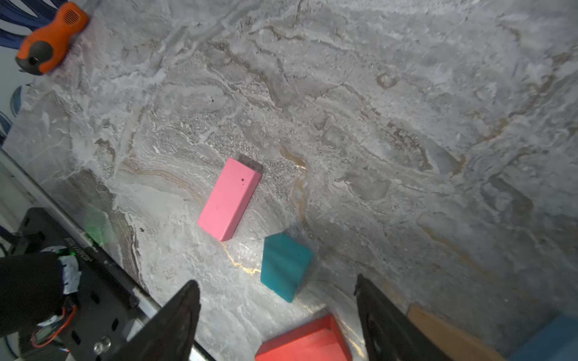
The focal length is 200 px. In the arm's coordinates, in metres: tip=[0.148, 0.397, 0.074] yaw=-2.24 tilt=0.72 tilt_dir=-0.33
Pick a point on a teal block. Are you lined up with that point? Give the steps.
Teal block: pixel (287, 257)
Going straight down, the gripper lands at: (301, 269)
Gap right in the image: about -0.009 m
Gap up in the image: about 0.007 m
Image right, in the arm's axes = (cos(yaw), sin(yaw)) = (cos(-2.24), sin(-2.24)) = (-0.620, -0.784)
Image up, in the arm's axes = (-sin(yaw), cos(yaw)) = (0.784, -0.620)
Move = gap right * image right + gap up * image up = -0.009 * (-0.620, -0.784) + 0.007 * (0.784, -0.620) = (0.011, 0.003) m
Target = tip + move = (0.148, 0.397) + (0.011, 0.003) = (0.159, 0.400) m
Distance to move = sqrt(0.011^2 + 0.003^2) = 0.011 m
Lined up (within 0.02 m)? 0.011 < 0.02, so yes
